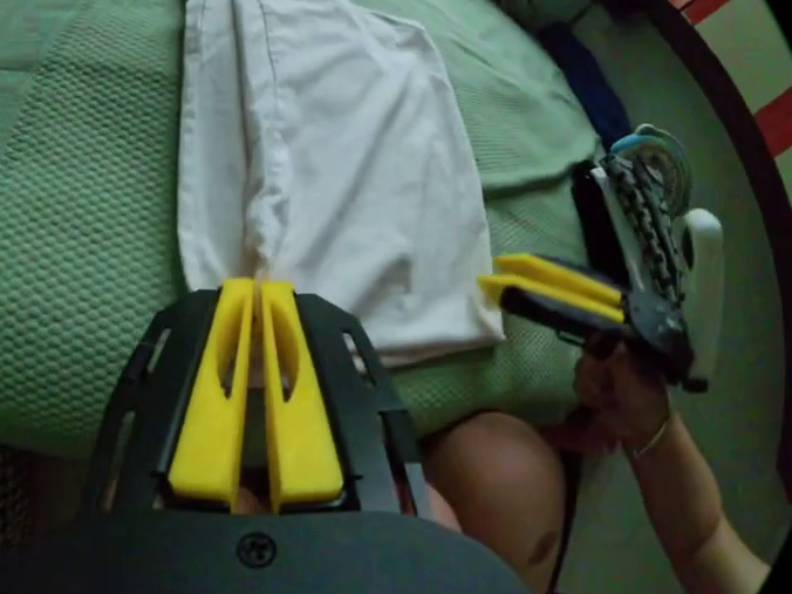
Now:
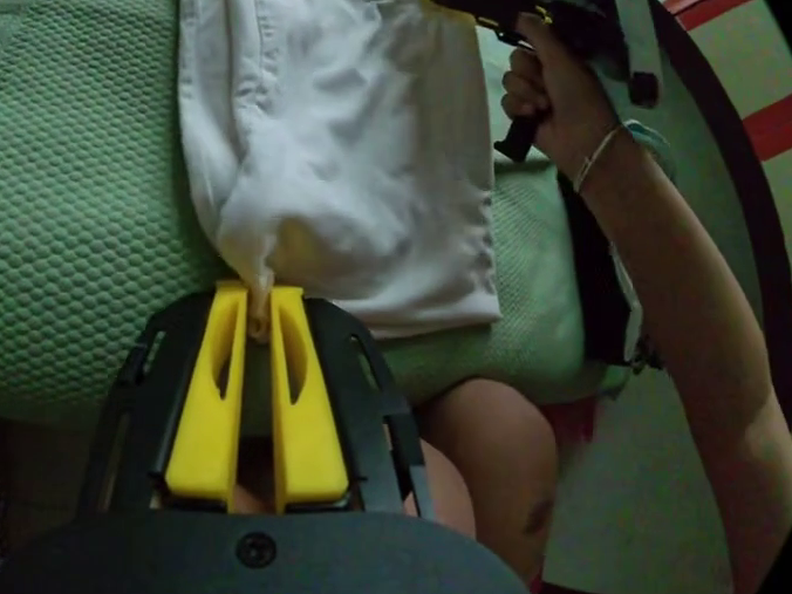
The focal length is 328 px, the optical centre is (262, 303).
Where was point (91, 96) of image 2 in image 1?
[105, 157]
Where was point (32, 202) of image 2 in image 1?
[57, 265]
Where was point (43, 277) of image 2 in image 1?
[70, 334]
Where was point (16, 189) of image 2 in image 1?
[42, 252]
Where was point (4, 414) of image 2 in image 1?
[37, 449]
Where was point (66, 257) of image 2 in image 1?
[90, 316]
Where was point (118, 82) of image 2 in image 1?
[130, 142]
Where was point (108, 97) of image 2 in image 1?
[121, 158]
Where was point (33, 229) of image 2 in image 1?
[59, 291]
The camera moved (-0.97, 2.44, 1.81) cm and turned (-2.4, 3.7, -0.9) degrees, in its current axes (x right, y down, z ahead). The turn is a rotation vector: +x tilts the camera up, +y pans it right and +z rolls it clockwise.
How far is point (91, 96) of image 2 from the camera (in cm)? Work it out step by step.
In image 1: (105, 157)
Lens distortion: too large to triangulate
Estimated depth ≈ 18.2 cm
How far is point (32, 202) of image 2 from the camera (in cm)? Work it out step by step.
In image 1: (57, 265)
Lens distortion: too large to triangulate
Estimated depth ≈ 15.9 cm
